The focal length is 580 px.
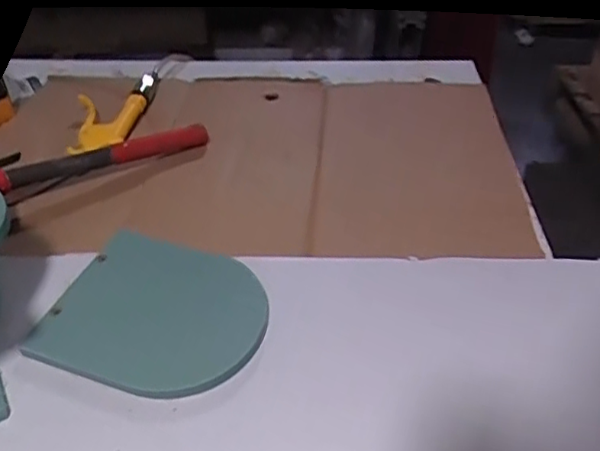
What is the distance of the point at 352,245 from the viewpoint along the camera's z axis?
2.264ft

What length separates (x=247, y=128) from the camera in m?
0.723

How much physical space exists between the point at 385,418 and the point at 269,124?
1.394ft

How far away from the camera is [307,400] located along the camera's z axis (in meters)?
0.433

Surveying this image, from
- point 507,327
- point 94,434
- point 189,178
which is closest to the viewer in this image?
point 94,434

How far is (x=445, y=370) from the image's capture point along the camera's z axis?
0.464m

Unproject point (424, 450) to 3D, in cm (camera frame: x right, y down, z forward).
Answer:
(8.5, 15.5, 40.1)

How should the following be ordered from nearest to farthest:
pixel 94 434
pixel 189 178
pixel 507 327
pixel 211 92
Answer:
pixel 94 434
pixel 507 327
pixel 189 178
pixel 211 92

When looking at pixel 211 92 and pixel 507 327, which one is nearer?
pixel 507 327

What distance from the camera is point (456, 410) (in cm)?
43.5

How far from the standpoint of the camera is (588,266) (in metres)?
0.513

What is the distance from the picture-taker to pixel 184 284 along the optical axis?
508 mm

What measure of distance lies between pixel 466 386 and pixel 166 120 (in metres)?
0.505

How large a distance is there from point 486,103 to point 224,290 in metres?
0.476

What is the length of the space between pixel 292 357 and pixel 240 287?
0.272ft

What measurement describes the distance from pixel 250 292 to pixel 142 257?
0.104m

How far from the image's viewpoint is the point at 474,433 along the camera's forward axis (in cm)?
41.7

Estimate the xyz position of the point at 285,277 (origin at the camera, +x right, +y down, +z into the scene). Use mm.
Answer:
(-13, 46, 518)

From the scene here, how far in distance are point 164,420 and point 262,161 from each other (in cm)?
35.8

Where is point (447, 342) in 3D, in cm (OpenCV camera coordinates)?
(12.3, 9.8, 48.6)

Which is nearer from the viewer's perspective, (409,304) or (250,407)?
(250,407)

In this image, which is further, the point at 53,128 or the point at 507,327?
the point at 53,128

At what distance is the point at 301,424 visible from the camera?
1.363 ft
